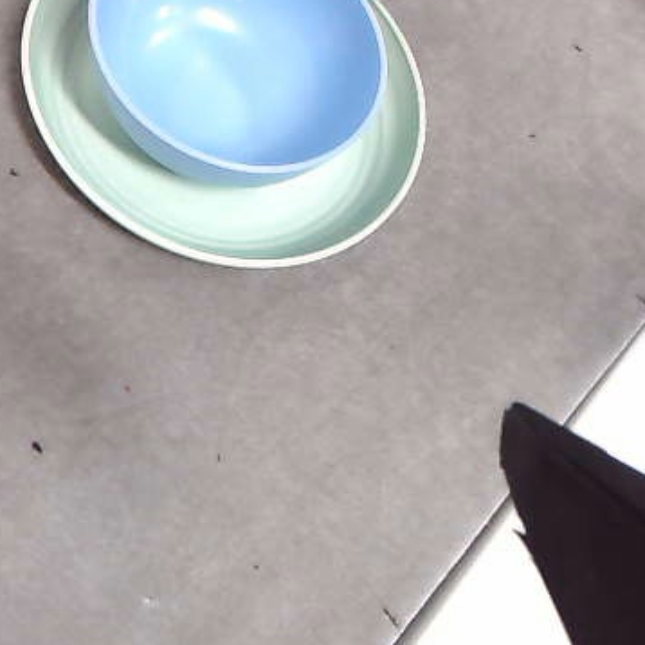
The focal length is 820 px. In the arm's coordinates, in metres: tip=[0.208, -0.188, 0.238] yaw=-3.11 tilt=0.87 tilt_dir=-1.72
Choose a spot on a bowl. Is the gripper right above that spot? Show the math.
Bowl: pixel (235, 38)
Spot straight below the gripper: (88, 582)
Gap right in the image ≈ 0.056 m
Gap up in the image ≈ 0.255 m
Image right, in the arm's axes = (cos(yaw), sin(yaw)) = (cos(-3.11), sin(-3.11)) = (-1.000, -0.032)
Image up, in the arm's axes = (-sin(yaw), cos(yaw)) = (0.032, -1.000)
Move = gap right × image right + gap up × image up = 0.056 × (-1.000, -0.032) + 0.255 × (0.032, -1.000) = (-0.048, -0.257) m
Target = tip + move = (0.208, -0.188) + (-0.048, -0.257) = (0.160, -0.445) m
Length of the move = √((-0.048)² + (-0.257)²) = 0.261 m
Lined up (within 0.02 m)? 0.261 ≥ 0.02, so no
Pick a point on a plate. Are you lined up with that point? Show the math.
Plate: pixel (226, 208)
Spot straight below the gripper: (88, 582)
Gap right in the image ≈ 0.052 m
Gap up in the image ≈ 0.161 m
Image right, in the arm's axes = (cos(yaw), sin(yaw)) = (cos(-3.11), sin(-3.11)) = (-1.000, -0.032)
Image up, in the arm's axes = (-sin(yaw), cos(yaw)) = (0.032, -1.000)
Move = gap right × image right + gap up × image up = 0.052 × (-1.000, -0.032) + 0.161 × (0.032, -1.000) = (-0.047, -0.163) m
Target = tip + move = (0.208, -0.188) + (-0.047, -0.163) = (0.161, -0.351) m
Length of the move = √((-0.047)² + (-0.163)²) = 0.170 m
Lined up (within 0.02 m)? 0.170 ≥ 0.02, so no
